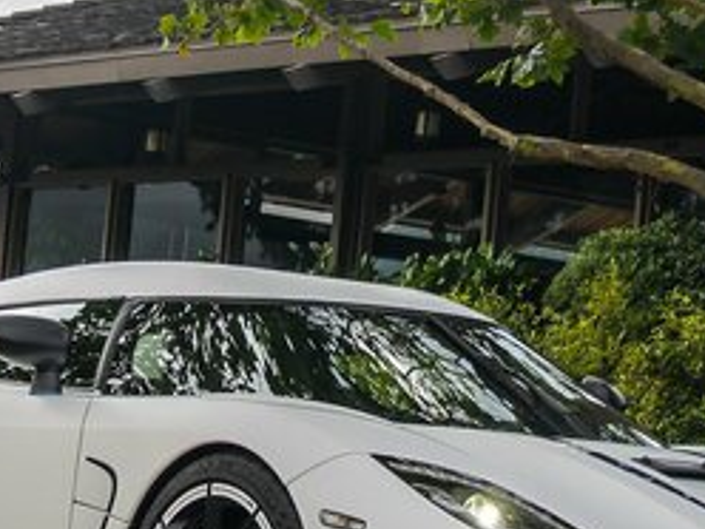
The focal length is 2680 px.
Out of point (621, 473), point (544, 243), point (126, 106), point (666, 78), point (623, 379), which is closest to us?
point (621, 473)

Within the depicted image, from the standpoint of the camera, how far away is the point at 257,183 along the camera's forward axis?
22989 millimetres

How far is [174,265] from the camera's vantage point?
7.23 m

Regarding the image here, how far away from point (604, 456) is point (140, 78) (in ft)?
47.8

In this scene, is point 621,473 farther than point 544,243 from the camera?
No

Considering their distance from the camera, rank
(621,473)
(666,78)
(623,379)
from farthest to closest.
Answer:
(623,379) > (666,78) > (621,473)

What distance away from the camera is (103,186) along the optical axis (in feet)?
81.5

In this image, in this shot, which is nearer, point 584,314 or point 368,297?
point 368,297

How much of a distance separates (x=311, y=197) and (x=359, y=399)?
1580cm

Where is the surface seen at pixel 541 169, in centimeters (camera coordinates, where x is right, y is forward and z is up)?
(141, 1995, 71)

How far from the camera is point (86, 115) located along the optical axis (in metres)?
24.9

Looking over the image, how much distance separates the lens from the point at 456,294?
1809 centimetres

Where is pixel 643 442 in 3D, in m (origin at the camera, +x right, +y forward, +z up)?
(0.76, 7.02, -0.47)

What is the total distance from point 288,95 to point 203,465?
53.5 feet

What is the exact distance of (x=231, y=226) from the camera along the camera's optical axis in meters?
23.1

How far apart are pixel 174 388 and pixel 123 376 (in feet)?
0.55

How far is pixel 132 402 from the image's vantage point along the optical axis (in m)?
6.69

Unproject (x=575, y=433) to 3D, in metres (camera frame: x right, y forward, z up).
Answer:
(0.57, 6.80, -0.43)

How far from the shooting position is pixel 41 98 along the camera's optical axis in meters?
22.8

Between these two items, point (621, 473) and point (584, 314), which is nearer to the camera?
point (621, 473)

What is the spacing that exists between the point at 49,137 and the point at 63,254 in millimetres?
1143

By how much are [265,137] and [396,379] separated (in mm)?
16171

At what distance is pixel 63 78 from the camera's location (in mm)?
21497
